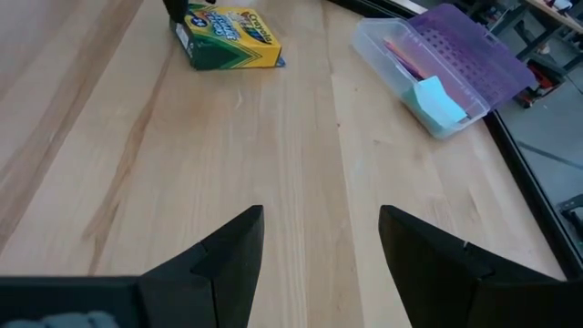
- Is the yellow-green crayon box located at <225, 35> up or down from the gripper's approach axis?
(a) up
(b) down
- a
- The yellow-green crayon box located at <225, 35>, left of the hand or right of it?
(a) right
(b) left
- b
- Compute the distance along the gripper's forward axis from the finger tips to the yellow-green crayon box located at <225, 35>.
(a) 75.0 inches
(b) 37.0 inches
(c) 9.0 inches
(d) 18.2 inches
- c
